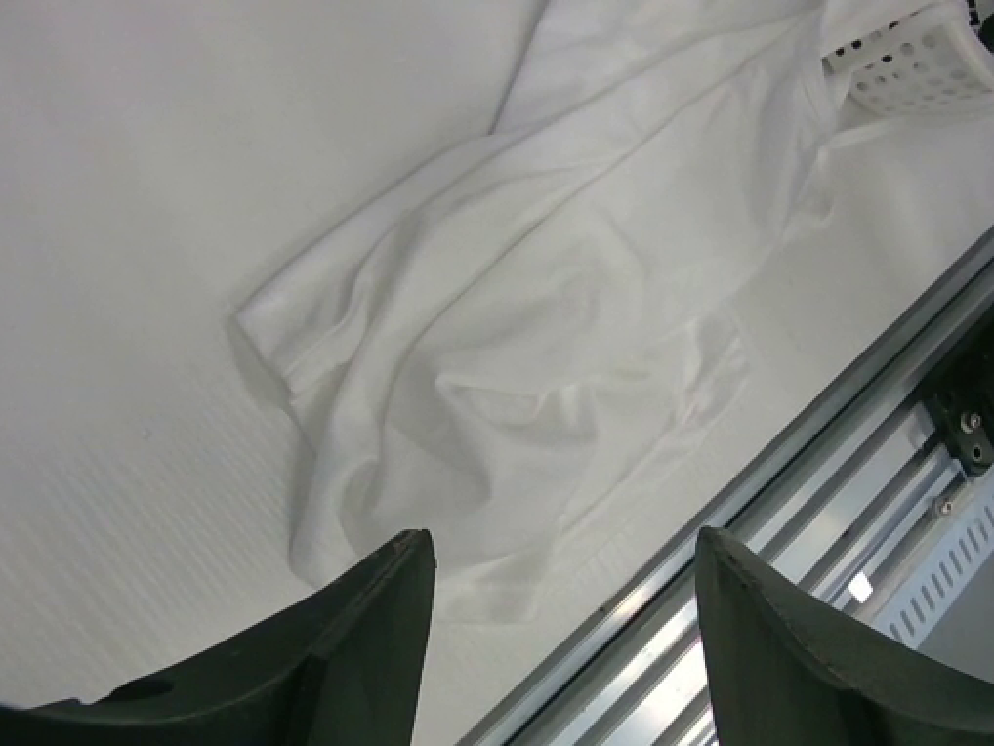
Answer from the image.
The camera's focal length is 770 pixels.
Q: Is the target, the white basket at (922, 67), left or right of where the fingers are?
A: right
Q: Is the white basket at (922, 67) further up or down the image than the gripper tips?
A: up
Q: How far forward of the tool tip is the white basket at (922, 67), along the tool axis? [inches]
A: 11.6 in
